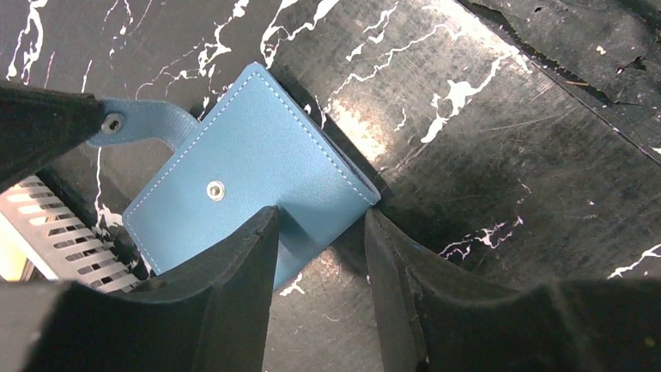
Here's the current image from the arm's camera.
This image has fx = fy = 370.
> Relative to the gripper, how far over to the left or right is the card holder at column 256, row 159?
Left 26 mm.
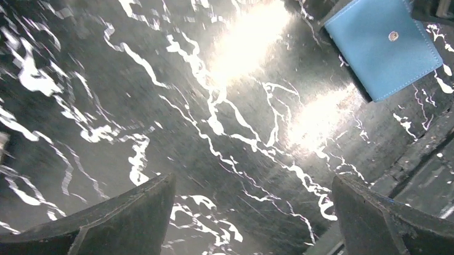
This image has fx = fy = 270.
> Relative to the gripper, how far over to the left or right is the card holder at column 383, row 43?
Right 133 mm.
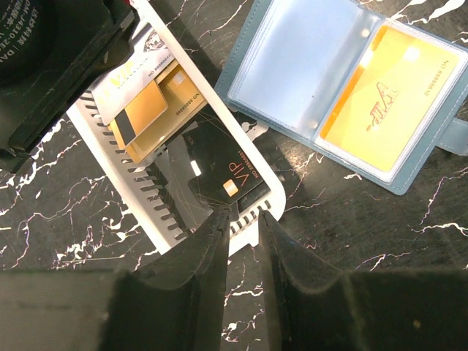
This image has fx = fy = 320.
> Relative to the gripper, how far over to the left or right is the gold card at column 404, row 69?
Right 107 mm.
